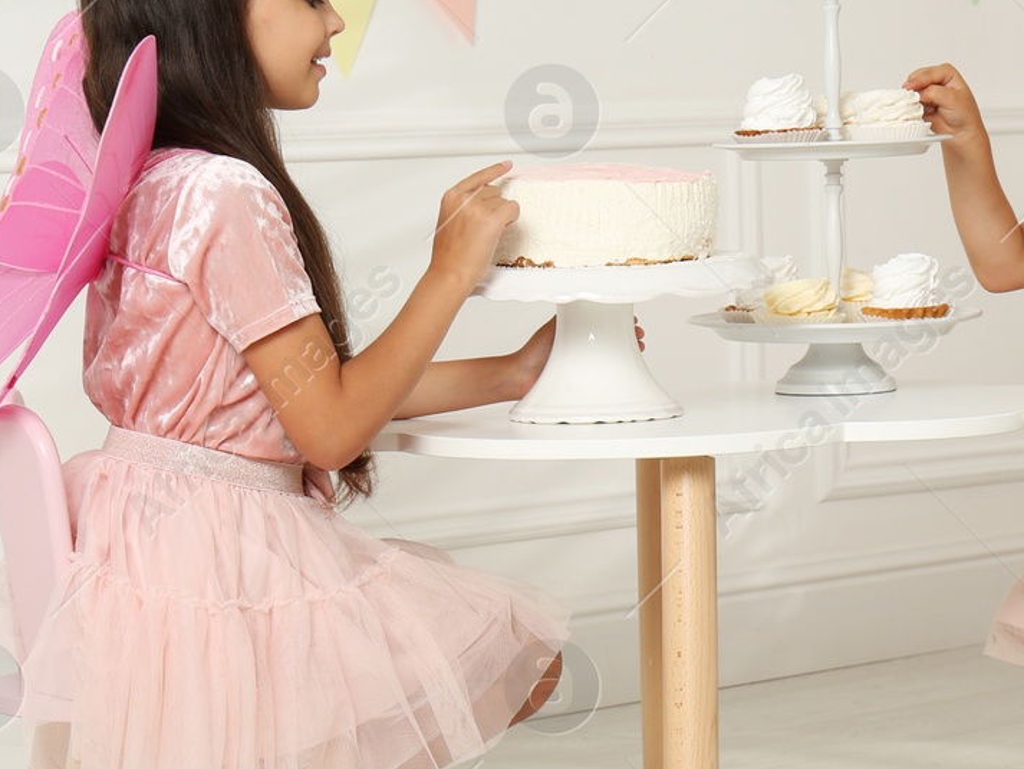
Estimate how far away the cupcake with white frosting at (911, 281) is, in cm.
256.1
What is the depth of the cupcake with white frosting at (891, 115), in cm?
262.5
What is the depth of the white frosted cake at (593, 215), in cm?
234.4
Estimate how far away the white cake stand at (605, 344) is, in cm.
241.0
